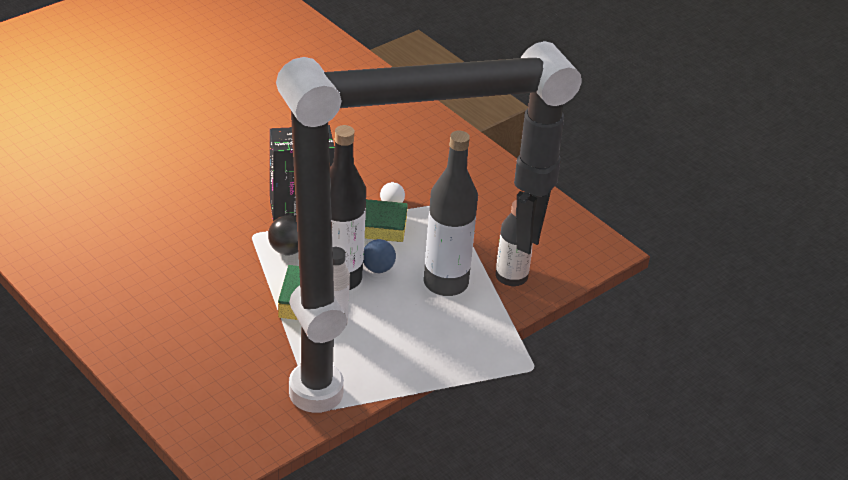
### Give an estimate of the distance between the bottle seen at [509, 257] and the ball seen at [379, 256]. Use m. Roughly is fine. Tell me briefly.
About 0.2 m, straight-line.

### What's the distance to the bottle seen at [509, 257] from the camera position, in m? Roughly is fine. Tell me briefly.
That's 2.6 m.

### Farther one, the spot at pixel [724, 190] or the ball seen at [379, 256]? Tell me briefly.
I think the spot at pixel [724, 190].

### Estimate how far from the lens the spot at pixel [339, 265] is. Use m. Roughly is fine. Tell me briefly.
The spot at pixel [339, 265] sits about 2.4 m away.

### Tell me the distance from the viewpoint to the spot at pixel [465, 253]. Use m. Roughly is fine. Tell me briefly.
The spot at pixel [465, 253] sits about 2.5 m away.

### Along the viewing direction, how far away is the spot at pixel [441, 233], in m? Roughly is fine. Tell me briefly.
2.5 m from the camera.

